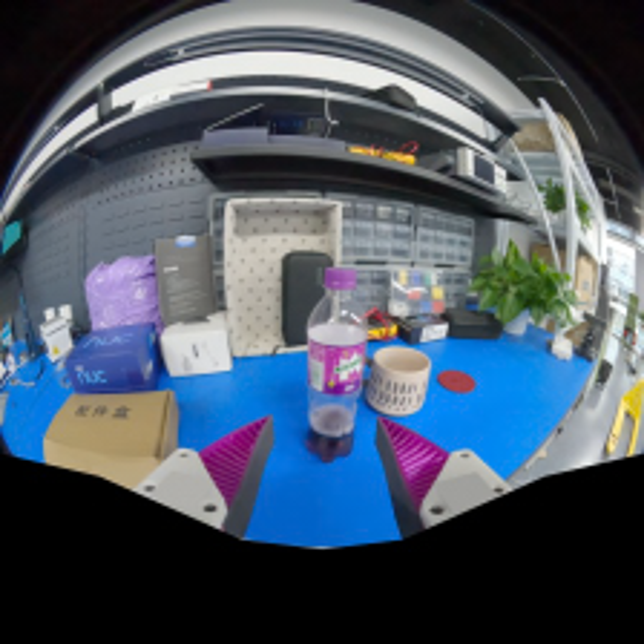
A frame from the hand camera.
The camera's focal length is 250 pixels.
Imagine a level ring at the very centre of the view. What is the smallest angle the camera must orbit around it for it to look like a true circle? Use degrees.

Approximately 70°.

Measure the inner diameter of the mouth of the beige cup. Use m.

Approximately 0.09 m.

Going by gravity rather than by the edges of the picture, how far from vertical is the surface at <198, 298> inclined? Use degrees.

Approximately 2°.

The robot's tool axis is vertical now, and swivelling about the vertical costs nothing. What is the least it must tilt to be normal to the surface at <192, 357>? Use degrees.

Approximately 90°.

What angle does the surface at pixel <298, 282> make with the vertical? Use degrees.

Approximately 3°.

